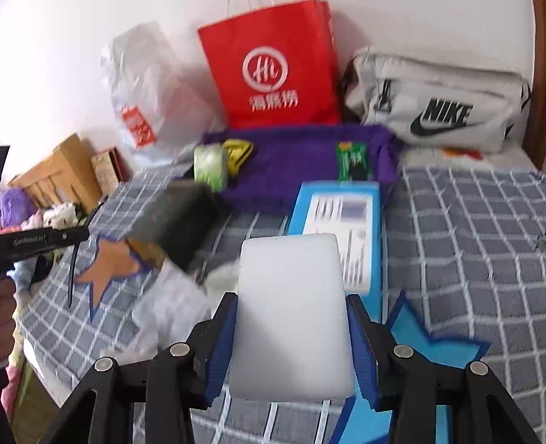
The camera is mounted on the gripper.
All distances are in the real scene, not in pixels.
<question>Can you estimate how far point (125, 309) is from point (324, 97)? Use a full sentence.</question>
<answer>Taking depth into account, point (324, 97) and point (125, 309) are 46.0 cm apart.</answer>
<question>From the camera, how far is point (151, 302)? Use a full sentence.</question>
<answer>Point (151, 302) lies at roughly 28.8 cm from the camera.</answer>
<question>Need to know the nearer one: point (204, 158) or point (125, 309). Use a full sentence.</question>
<answer>Between point (204, 158) and point (125, 309), the lens is nearest to point (125, 309).</answer>
<question>Does point (461, 39) lie farther from the camera than point (490, 302)?</question>
<answer>yes</answer>
